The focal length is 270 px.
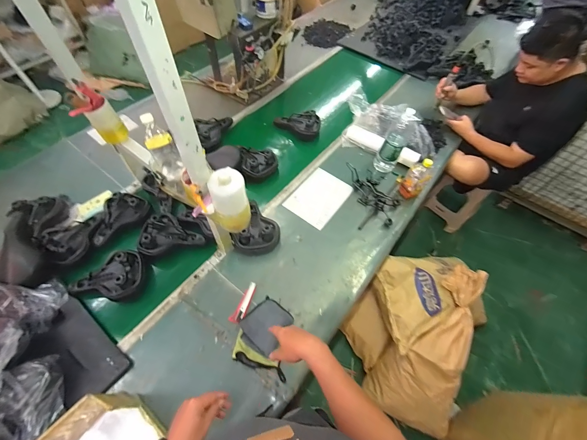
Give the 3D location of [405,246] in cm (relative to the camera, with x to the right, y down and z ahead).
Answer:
(83.9, 20.1, 201.4)

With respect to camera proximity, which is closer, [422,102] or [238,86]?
[238,86]

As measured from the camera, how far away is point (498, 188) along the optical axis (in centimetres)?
158.3

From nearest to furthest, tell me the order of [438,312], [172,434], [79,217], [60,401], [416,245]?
[172,434] < [60,401] < [79,217] < [438,312] < [416,245]

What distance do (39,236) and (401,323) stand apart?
1567mm

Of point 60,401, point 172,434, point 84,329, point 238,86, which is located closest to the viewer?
point 172,434

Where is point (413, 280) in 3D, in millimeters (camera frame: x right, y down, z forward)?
(607, 306, 1353)

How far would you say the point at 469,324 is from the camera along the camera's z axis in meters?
1.269

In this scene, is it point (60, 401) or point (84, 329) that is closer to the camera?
point (60, 401)

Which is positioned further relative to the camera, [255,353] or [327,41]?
[327,41]

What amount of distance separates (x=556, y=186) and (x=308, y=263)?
2039mm

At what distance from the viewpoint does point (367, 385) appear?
1.415 meters

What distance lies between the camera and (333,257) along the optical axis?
1078 mm

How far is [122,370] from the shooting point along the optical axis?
2.722 ft

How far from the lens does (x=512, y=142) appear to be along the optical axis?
1.442 meters

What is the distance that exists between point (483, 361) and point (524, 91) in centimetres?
165.8

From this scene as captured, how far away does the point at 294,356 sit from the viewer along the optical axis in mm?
585

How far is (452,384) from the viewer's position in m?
1.230

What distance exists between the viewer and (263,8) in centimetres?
133.0

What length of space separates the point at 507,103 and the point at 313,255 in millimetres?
1431

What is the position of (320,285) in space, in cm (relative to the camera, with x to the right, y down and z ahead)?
(10.3, 24.9, 101.8)

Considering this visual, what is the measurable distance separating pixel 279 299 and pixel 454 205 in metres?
1.536

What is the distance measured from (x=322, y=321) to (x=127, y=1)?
37.82 inches
